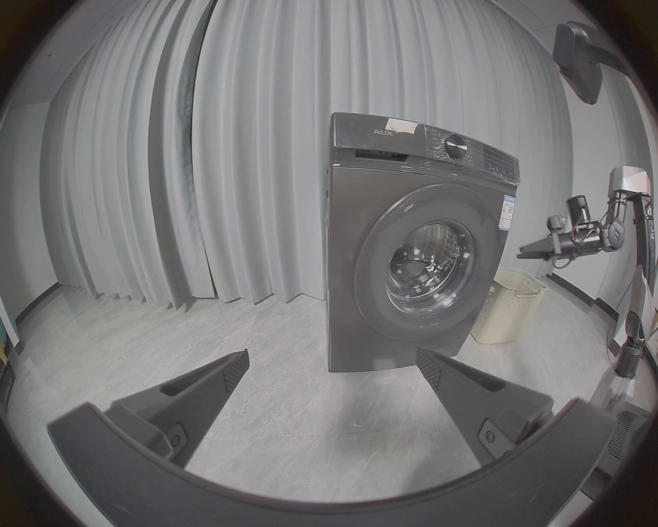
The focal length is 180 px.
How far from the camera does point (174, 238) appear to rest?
2.775ft

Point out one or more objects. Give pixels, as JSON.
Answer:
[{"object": "machine", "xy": [411, 241]}]

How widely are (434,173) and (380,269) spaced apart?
10.58 inches

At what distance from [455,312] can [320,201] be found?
75.5 cm

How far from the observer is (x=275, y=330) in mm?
865

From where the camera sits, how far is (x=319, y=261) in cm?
99.2

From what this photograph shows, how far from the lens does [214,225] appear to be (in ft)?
2.87

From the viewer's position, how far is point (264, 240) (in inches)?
38.96

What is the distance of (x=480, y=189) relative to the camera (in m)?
0.36

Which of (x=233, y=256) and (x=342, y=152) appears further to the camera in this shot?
(x=233, y=256)

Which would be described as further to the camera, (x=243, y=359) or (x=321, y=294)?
(x=321, y=294)

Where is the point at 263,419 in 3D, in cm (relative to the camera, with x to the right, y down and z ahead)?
(-21.4, 53.0, 45.9)

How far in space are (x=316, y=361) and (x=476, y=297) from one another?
2.229 feet

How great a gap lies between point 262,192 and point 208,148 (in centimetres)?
38.3

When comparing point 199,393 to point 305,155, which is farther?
point 305,155

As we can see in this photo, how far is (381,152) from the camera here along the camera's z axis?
339mm

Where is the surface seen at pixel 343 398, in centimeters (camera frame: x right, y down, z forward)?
(5.9, 49.2, 54.9)

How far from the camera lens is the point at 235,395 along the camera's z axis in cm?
52.8
